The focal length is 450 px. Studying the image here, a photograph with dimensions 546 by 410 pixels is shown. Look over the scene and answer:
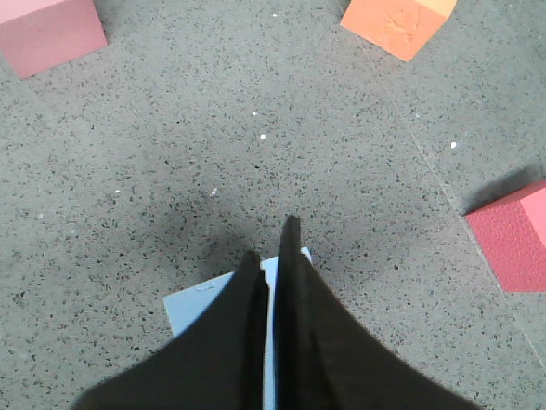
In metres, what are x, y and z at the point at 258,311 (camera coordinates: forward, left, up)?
(0.102, 0.003, -0.023)

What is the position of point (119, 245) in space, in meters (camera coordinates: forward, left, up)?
(0.291, 0.097, -0.025)

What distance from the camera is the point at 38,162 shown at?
0.294 meters

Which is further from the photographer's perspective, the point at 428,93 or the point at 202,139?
the point at 428,93

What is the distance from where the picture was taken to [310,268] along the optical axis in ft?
0.356

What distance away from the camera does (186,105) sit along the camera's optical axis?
31.7cm

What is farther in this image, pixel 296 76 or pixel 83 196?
pixel 296 76

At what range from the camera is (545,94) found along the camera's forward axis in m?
0.368

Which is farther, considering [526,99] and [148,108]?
[526,99]

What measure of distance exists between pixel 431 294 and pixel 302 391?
27.0 centimetres

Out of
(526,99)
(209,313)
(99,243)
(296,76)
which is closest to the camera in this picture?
(209,313)

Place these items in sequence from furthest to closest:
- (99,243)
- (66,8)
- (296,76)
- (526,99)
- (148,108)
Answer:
(526,99) → (296,76) → (148,108) → (99,243) → (66,8)

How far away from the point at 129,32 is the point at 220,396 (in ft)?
1.032

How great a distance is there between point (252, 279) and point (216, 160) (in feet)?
0.707

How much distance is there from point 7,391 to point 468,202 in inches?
12.61

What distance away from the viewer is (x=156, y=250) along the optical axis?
0.294 m

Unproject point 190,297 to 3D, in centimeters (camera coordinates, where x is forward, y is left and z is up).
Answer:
(23.6, 4.2, -4.7)

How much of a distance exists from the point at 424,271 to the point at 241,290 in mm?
250

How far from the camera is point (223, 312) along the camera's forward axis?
0.089m

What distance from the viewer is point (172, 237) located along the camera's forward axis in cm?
29.7

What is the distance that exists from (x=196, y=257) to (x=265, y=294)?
191 mm

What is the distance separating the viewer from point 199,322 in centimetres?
8.5

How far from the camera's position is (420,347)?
1.017 feet
